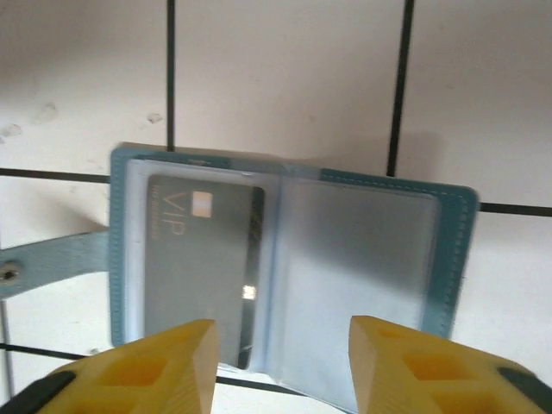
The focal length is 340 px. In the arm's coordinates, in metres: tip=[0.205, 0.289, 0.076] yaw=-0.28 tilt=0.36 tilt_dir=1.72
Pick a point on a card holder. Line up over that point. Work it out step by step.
Card holder: pixel (351, 245)
Spot straight below the gripper: (301, 275)
Gap right in the picture ≈ 0.021 m
Gap up in the picture ≈ 0.014 m
Picture right, in the arm's axes = (cos(yaw), sin(yaw)) = (cos(-0.28), sin(-0.28)) = (0.961, -0.276)
Picture up, in the arm's axes = (-sin(yaw), cos(yaw)) = (0.276, 0.961)
Move = gap right × picture right + gap up × picture up = 0.021 × (0.961, -0.276) + 0.014 × (0.276, 0.961) = (0.024, 0.008) m
Goal = tip + move = (0.205, 0.289) + (0.024, 0.008) = (0.229, 0.297) m
Distance to move = √(0.024² + 0.008²) = 0.025 m
Lined up already (within 0.02 m)? 0.025 ≥ 0.02, so no
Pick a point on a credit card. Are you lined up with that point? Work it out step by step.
Credit card: pixel (203, 232)
Spot straight below the gripper: (301, 275)
Gap right in the picture ≈ -0.043 m
Gap up in the picture ≈ 0.017 m
Picture right, in the arm's axes = (cos(yaw), sin(yaw)) = (cos(-0.28), sin(-0.28)) = (0.961, -0.276)
Picture up, in the arm's axes = (-sin(yaw), cos(yaw)) = (0.276, 0.961)
Move = gap right × picture right + gap up × picture up = -0.043 × (0.961, -0.276) + 0.017 × (0.276, 0.961) = (-0.037, 0.028) m
Goal = tip + move = (0.205, 0.289) + (-0.037, 0.028) = (0.168, 0.317) m
Distance to move = √((-0.037)² + 0.028²) = 0.046 m
Lined up (within 0.02 m)? 0.046 ≥ 0.02, so no
